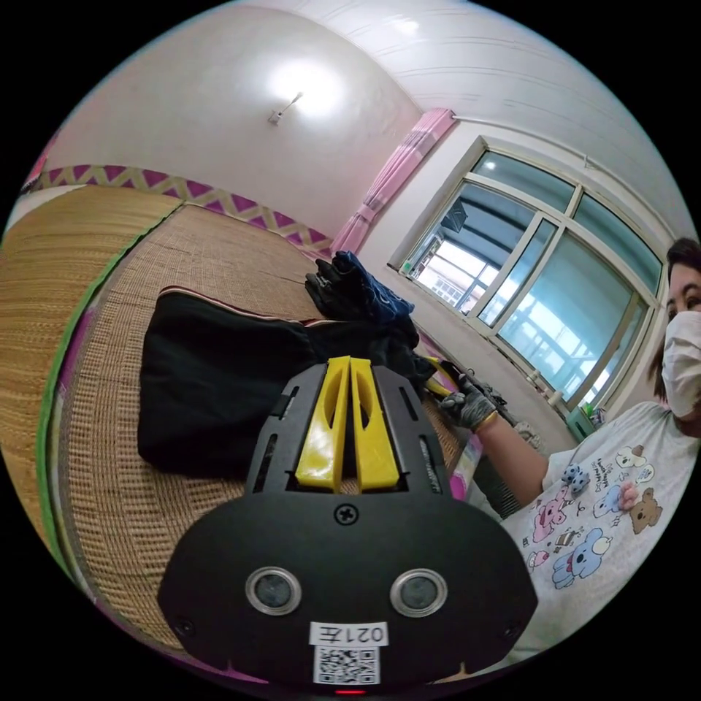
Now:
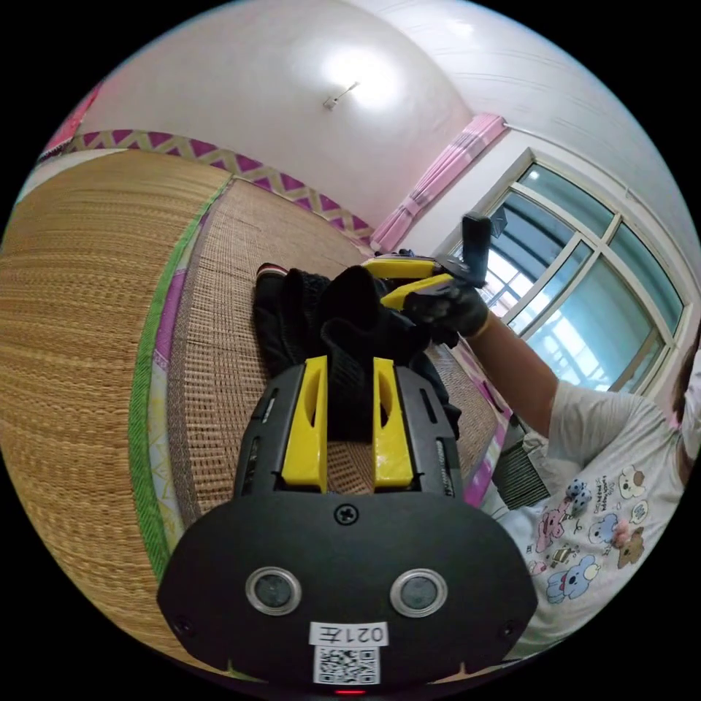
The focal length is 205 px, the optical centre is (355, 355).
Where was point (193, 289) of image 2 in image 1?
[96, 324]
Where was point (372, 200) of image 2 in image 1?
[327, 211]
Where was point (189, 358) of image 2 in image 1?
[79, 390]
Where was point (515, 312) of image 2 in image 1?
[483, 304]
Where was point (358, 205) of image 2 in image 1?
[314, 217]
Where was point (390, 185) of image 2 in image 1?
[343, 194]
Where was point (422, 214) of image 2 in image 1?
[378, 218]
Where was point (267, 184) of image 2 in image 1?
[219, 207]
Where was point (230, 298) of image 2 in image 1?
[127, 328]
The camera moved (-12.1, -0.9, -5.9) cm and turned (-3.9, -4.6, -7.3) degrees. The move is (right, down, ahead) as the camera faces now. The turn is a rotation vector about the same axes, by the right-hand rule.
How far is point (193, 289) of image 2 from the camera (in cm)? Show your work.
In image 1: (96, 324)
Lens distortion: too large to triangulate
Depth ~ 21.7 cm
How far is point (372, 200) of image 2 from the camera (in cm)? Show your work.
In image 1: (327, 211)
Lens distortion: too large to triangulate
Depth ~ 167.2 cm
